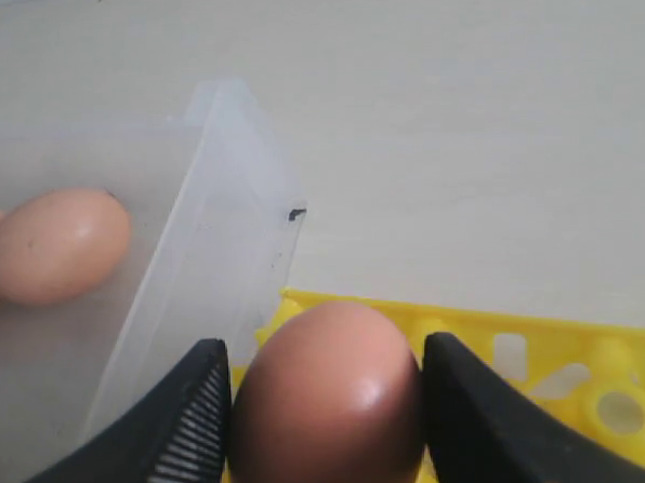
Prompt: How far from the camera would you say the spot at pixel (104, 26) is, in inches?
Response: Approximately 14.6 inches.

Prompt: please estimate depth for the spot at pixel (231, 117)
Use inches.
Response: 7.3 inches or so.

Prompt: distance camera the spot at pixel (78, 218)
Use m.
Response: Estimated at 0.203 metres.

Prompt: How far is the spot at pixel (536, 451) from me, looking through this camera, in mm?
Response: 73 millimetres from the camera.

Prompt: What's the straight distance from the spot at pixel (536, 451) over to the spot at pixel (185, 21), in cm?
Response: Approximately 34.5 centimetres.

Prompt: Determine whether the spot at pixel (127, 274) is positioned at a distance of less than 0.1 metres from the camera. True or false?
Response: false

